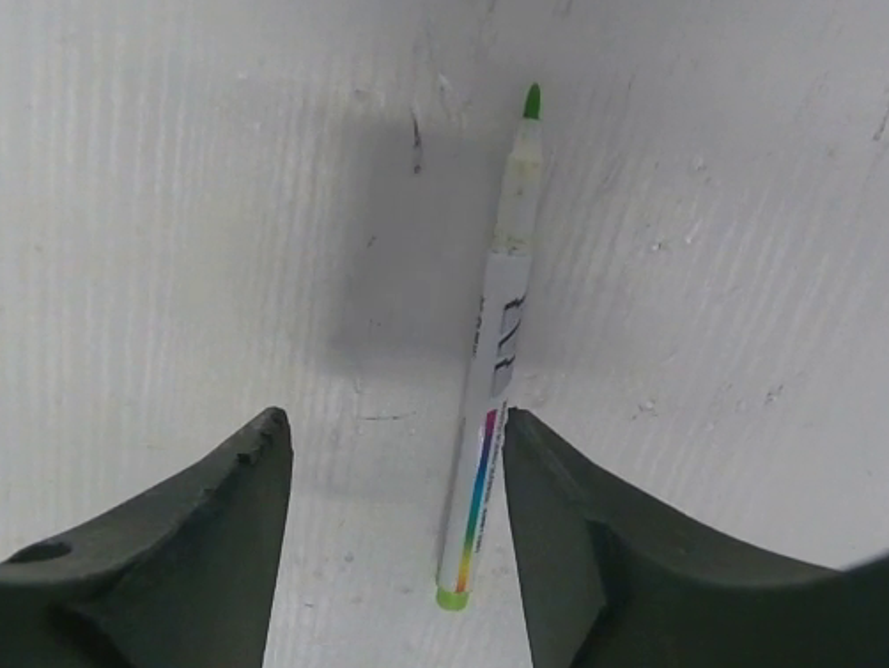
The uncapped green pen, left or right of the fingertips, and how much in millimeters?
22 right
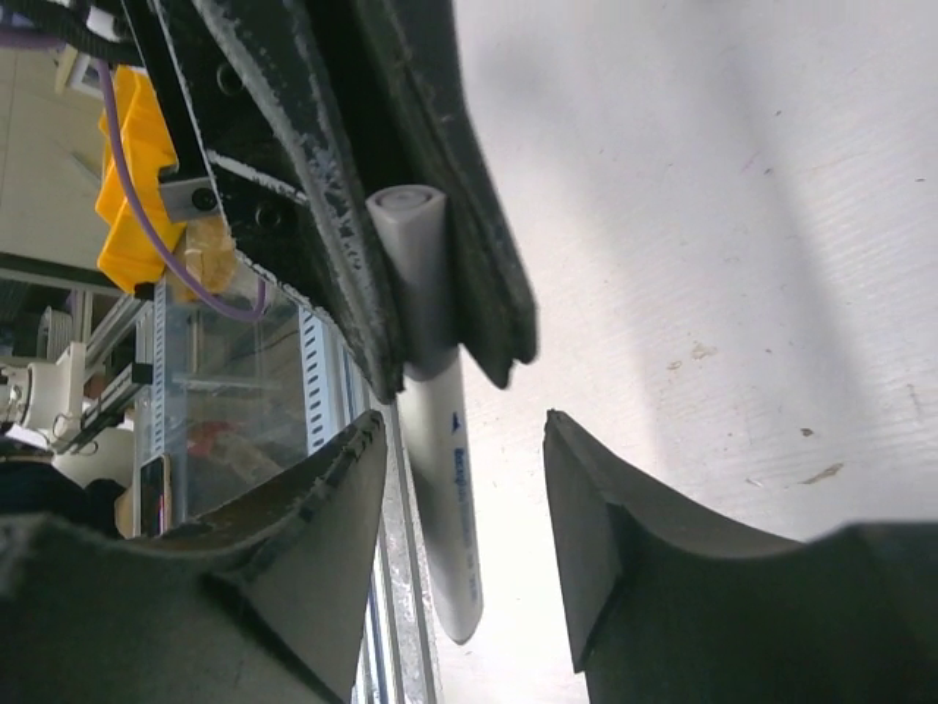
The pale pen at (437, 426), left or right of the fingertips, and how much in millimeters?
5 left
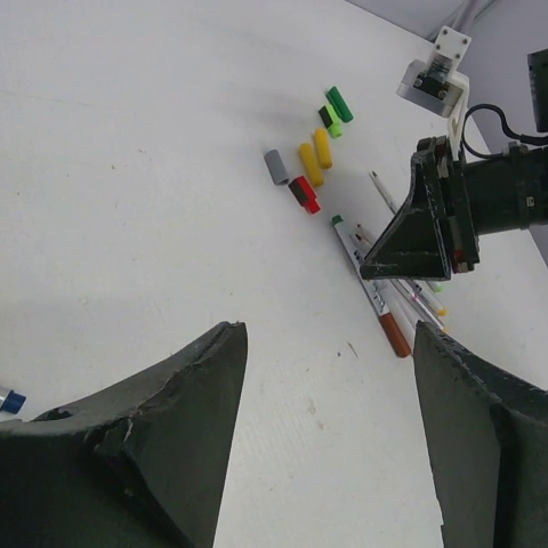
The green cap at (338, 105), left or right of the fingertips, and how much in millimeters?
6 right
